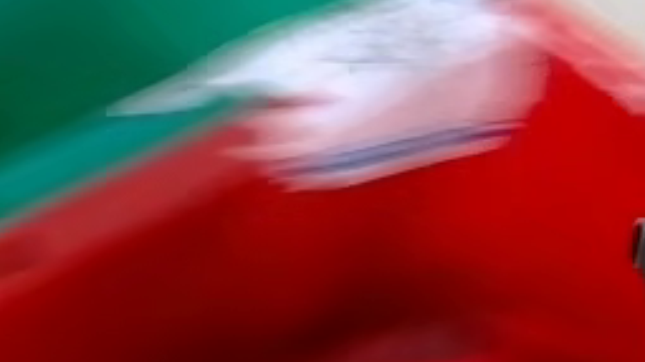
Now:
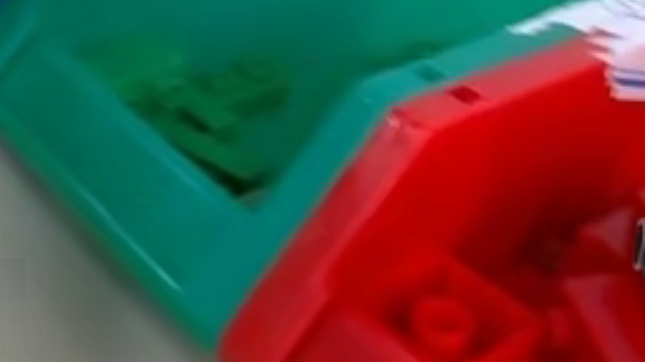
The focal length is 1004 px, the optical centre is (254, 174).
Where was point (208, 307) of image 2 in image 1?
out of view
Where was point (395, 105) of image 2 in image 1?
out of view
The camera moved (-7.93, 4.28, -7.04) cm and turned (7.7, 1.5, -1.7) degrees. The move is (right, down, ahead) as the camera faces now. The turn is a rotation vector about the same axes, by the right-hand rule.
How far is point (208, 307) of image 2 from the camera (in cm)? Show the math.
In image 1: out of view, so can't triangulate
Estimated depth ≈ 22.1 cm
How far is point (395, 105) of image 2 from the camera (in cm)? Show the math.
In image 1: out of view, so can't triangulate
Estimated depth ≈ 21.0 cm
